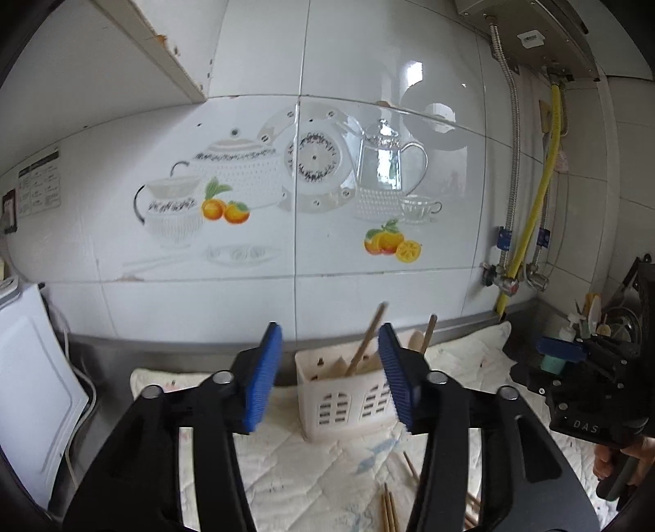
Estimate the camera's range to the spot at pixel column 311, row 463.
Roughly 27.2 centimetres.
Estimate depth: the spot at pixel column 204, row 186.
Roughly 28.5 centimetres.
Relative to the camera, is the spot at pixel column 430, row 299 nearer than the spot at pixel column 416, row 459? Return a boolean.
False
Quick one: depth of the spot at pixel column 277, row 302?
Roughly 36.1 centimetres.
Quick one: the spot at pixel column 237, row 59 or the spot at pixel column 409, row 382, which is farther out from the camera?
The spot at pixel column 237, row 59.
